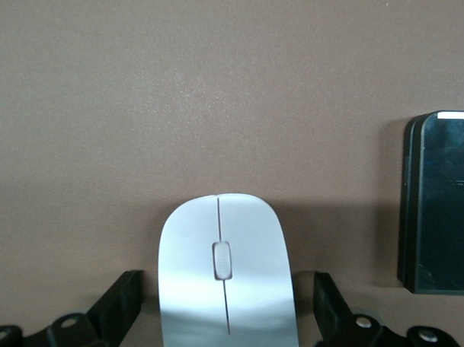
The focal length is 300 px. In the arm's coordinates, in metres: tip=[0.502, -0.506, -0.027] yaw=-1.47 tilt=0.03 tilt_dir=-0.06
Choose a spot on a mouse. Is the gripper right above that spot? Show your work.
Mouse: at (226, 275)
Spot straight below the gripper: (227, 279)
Error right in the image ≈ 0.002 m
Error up in the image ≈ 0.016 m
Image right, in the arm's axes = (cos(yaw), sin(yaw)) = (cos(-1.47), sin(-1.47)) = (0.101, -0.995)
Image up, in the arm's axes = (-sin(yaw), cos(yaw)) = (0.995, 0.101)
Move = error right × image right + error up × image up = 0.002 × (0.101, -0.995) + 0.016 × (0.995, 0.101) = (0.016, 0.000) m
New position = tip + move = (0.502, -0.506) + (0.016, 0.000) = (0.518, -0.506) m
Length of the move = √(0.016² + 0.000²) = 0.016 m
Lined up (within 0.02 m)? 0.016 < 0.02, so yes
